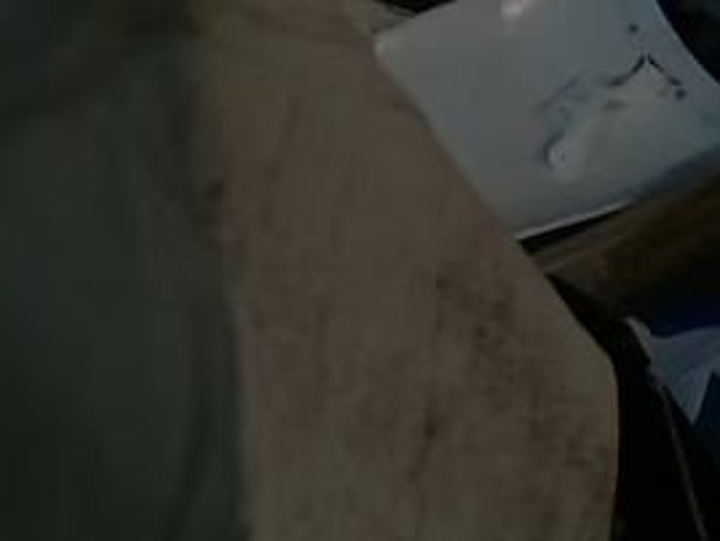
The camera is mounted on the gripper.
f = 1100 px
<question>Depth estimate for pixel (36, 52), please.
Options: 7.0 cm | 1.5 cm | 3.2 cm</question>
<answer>7.0 cm</answer>
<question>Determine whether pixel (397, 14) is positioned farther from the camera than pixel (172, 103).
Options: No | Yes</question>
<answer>Yes</answer>
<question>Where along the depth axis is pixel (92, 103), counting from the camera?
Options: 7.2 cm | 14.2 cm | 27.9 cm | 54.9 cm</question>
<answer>7.2 cm</answer>
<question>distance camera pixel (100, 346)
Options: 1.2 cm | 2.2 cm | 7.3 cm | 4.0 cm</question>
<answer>7.3 cm</answer>
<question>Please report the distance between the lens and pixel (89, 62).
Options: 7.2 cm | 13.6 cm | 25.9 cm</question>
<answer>7.2 cm</answer>
